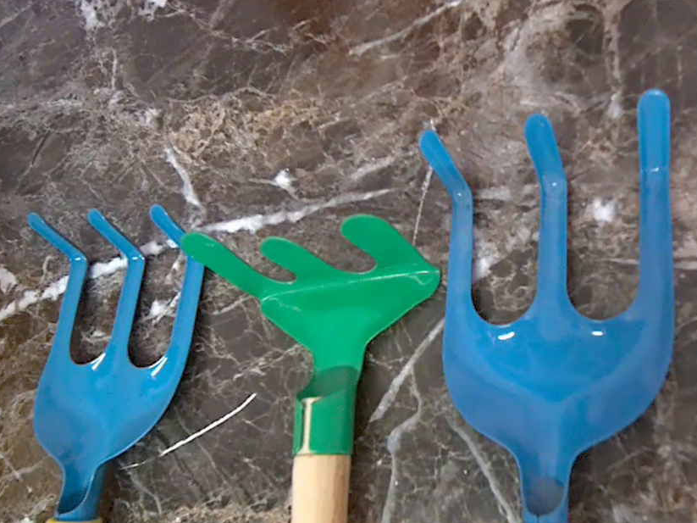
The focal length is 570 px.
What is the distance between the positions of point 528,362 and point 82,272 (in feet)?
0.671

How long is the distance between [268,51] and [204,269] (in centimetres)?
8.9

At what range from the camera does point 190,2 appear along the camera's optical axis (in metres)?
0.294

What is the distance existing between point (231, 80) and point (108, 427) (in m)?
0.139

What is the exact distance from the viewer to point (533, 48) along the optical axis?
7.68 inches

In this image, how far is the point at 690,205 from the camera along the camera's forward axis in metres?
0.154

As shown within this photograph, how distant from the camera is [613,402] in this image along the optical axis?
0.463ft

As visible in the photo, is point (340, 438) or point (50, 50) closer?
point (340, 438)

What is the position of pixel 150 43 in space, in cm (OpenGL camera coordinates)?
(-8.4, 9.1, -30.1)

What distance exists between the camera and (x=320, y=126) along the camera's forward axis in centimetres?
23.7

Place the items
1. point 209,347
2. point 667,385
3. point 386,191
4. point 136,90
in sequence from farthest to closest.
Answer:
1. point 136,90
2. point 209,347
3. point 386,191
4. point 667,385

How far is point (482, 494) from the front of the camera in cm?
16.9

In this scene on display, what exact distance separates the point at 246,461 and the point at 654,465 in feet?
0.471

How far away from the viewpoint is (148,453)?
24.5 cm

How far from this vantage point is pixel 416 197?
20.7cm

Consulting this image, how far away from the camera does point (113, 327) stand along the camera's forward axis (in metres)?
0.263

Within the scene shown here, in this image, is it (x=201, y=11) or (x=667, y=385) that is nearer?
(x=667, y=385)

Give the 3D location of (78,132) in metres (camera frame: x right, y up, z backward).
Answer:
(-0.119, 0.054, -0.313)

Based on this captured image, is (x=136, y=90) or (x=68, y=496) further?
(x=136, y=90)

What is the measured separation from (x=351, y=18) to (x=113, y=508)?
202 mm

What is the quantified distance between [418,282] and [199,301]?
0.098m

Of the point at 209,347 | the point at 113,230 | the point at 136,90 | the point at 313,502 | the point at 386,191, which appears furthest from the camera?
the point at 136,90

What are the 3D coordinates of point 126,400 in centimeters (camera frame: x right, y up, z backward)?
(-8.1, -5.1, -24.6)
